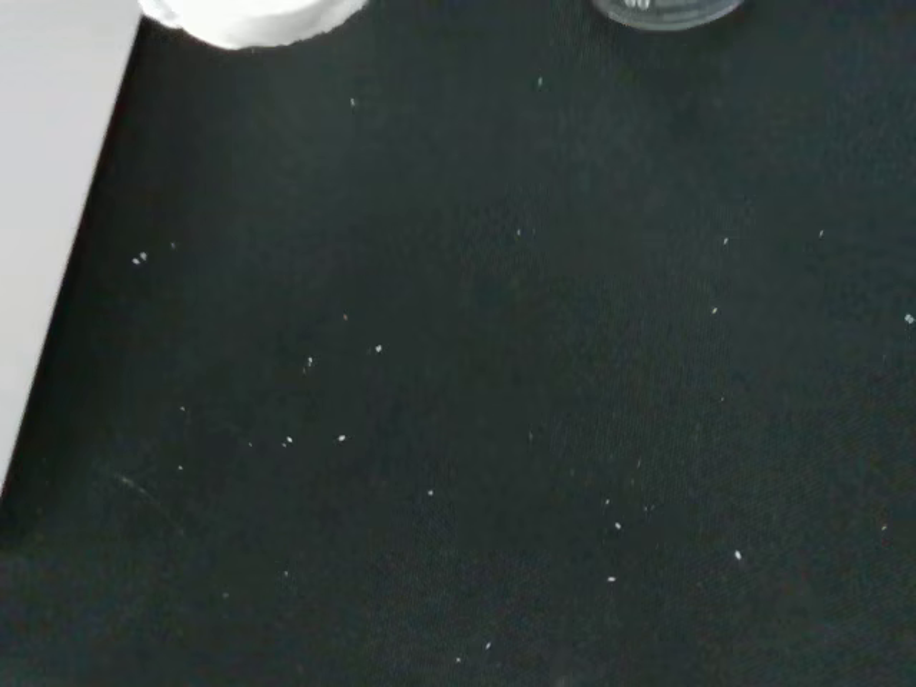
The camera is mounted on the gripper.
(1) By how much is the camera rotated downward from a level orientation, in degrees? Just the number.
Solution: 72
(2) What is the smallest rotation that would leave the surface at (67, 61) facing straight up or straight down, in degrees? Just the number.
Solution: 88
